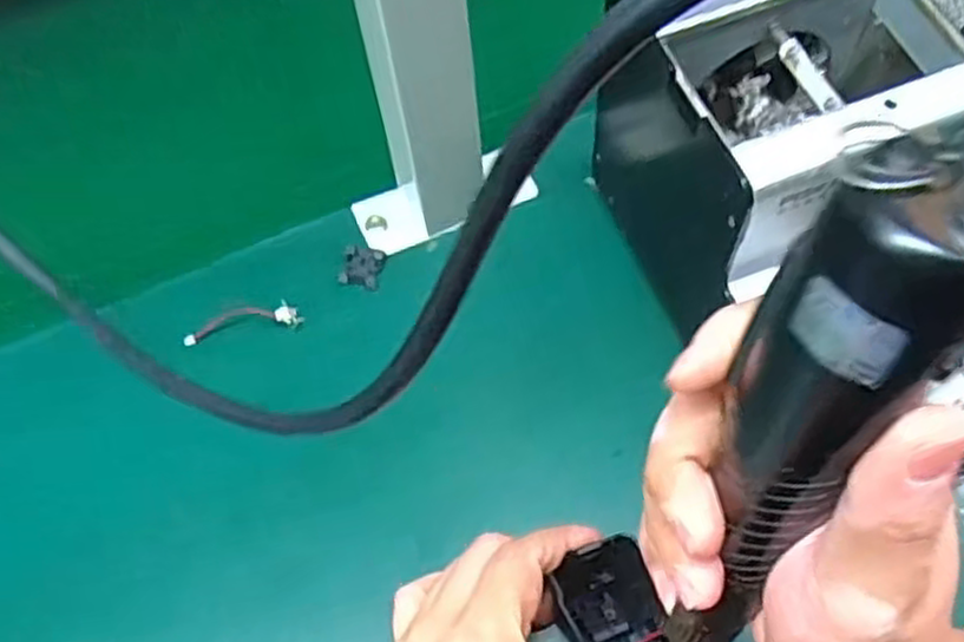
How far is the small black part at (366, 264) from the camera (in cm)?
49.2
